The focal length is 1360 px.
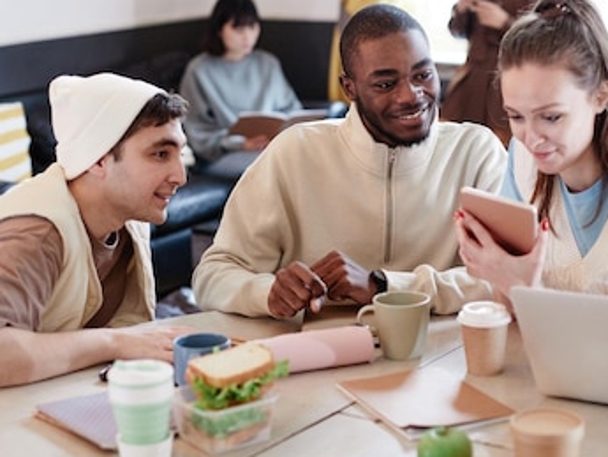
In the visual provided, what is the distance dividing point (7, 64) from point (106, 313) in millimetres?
2907

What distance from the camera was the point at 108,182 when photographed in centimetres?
240

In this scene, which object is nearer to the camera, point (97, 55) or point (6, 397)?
point (6, 397)

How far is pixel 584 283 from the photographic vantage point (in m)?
2.25

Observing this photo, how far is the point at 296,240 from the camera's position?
2.73m

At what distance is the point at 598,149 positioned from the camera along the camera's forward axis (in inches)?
90.2

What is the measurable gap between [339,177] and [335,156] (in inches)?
1.9

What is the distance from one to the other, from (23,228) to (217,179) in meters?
2.86

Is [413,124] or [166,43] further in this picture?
[166,43]

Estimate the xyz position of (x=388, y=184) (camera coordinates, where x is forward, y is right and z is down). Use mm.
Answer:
(2679, 167, -87)

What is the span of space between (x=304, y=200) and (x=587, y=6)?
704 mm

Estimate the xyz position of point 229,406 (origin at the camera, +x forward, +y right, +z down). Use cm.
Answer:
(184, -10, 24)

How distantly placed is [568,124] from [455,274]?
1.28ft

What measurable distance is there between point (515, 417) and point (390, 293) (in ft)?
1.73

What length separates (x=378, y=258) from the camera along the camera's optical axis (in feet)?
8.84

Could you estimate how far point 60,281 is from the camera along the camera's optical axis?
2.34 meters

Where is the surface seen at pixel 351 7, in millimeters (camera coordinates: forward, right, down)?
(5831, 204, -949)

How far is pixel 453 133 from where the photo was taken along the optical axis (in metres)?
2.76

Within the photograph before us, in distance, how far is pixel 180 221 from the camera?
4868 mm

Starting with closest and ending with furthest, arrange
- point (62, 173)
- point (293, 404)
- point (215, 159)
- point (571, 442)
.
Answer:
1. point (571, 442)
2. point (293, 404)
3. point (62, 173)
4. point (215, 159)

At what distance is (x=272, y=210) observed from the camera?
267 cm

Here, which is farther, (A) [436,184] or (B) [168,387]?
(A) [436,184]

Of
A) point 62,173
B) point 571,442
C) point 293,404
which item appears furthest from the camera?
point 62,173
